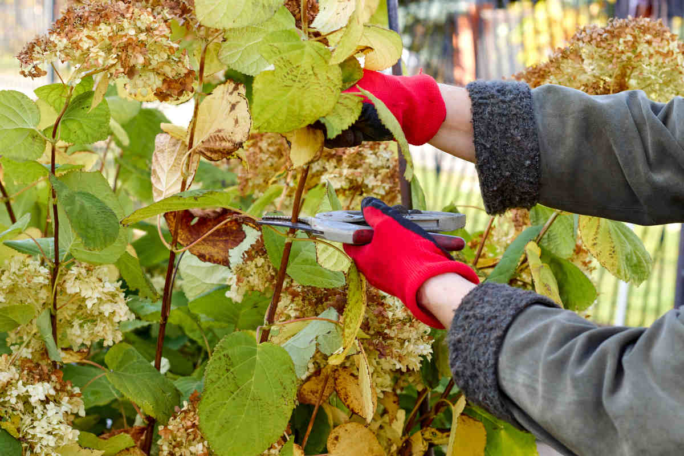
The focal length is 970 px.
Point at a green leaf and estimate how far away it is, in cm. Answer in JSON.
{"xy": [184, 203], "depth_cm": 95.0}
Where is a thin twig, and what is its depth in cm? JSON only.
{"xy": [284, 257], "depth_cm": 105.1}
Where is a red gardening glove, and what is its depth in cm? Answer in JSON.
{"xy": [401, 257], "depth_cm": 98.8}
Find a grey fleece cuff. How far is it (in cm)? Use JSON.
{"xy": [485, 341], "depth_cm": 93.0}
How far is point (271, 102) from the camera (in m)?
0.898
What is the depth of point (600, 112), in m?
1.138
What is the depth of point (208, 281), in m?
1.247
